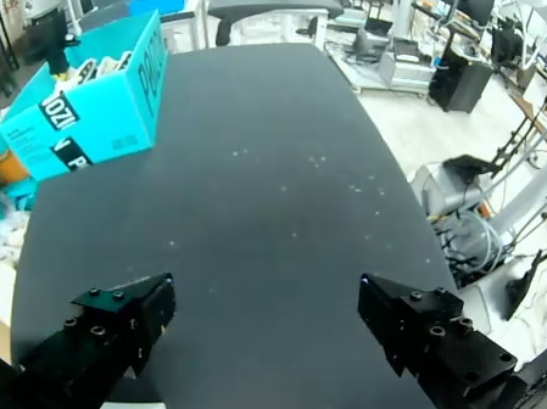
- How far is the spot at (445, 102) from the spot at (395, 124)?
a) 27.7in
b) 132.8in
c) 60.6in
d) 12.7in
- a)
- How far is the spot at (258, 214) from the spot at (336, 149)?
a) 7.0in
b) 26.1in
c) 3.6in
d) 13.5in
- a)
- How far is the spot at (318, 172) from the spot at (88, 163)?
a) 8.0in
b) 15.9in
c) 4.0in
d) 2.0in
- b)
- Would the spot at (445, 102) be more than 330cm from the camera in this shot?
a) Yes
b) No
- b)
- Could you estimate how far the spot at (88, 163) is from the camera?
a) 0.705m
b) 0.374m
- b)
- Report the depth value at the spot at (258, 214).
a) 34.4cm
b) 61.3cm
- a)
